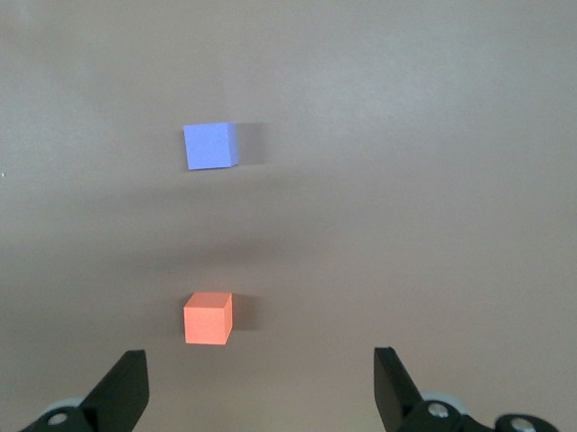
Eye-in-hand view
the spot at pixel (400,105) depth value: 55.1cm
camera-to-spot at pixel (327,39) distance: 53.7cm
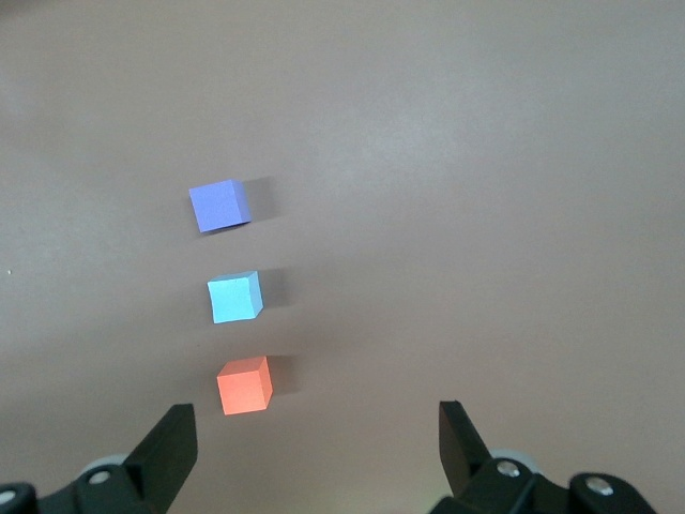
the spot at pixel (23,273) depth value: 62.3cm
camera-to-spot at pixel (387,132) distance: 60.0cm
